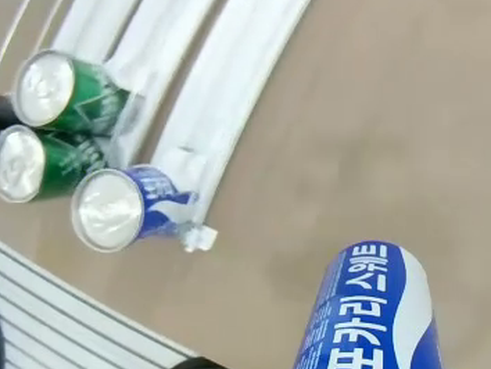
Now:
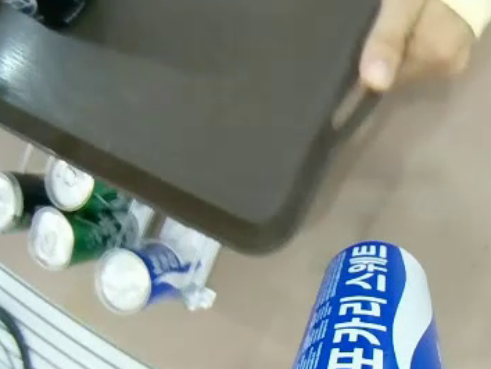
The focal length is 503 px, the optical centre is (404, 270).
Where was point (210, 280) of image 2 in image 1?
[209, 216]
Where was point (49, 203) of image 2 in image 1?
[16, 121]
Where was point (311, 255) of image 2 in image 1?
[332, 184]
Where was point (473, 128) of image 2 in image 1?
out of view
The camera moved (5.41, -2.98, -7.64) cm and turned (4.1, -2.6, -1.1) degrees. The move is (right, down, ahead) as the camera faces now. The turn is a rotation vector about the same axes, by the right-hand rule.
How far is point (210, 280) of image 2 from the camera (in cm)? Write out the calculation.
Match in image 1: (209, 216)
Lens distortion: too large to triangulate
Depth ≈ 50.5 cm
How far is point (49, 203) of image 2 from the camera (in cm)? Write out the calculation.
Match in image 1: (16, 121)
Lens distortion: too large to triangulate
Depth ≈ 39.4 cm
